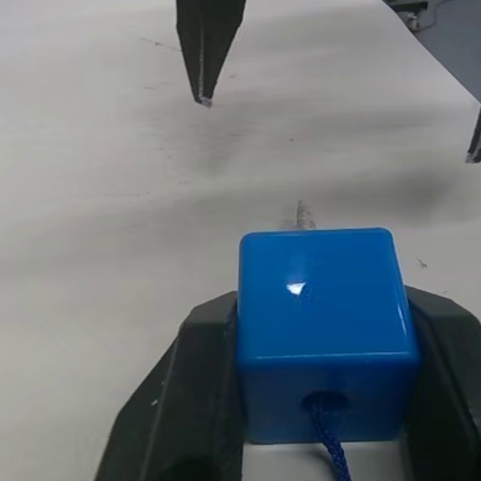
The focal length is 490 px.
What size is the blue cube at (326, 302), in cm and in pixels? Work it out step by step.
Actual size ≈ 3.4 cm
Edge pixels: (324, 230), (330, 423)
Apparent size = √((330 - 324)² + (423 - 230)²) = 193 px
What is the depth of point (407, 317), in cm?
7.8
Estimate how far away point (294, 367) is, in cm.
7.3
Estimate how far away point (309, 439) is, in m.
0.089
